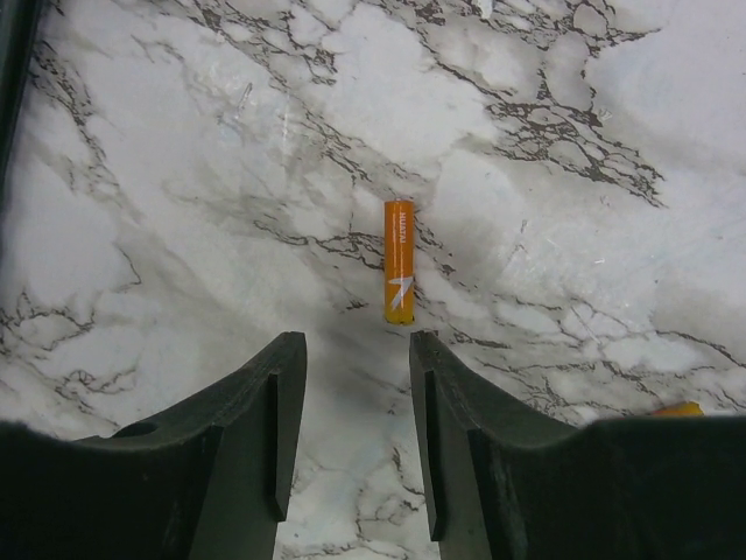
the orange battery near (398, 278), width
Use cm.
1.0 cm
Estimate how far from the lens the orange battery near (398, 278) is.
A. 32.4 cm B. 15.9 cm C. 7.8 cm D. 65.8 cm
B.
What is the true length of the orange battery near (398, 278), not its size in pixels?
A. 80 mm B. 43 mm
B.
